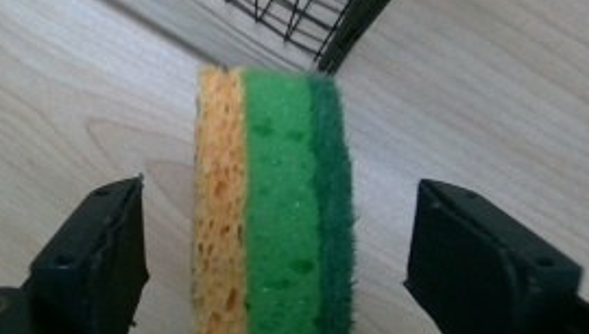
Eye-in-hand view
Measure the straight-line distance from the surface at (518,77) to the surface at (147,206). around 14.9 cm
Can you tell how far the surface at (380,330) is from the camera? around 17.8 cm
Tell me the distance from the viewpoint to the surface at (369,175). around 18.2 cm
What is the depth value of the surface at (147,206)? around 17.3 cm
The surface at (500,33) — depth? around 19.2 cm
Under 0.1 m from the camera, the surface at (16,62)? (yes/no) no
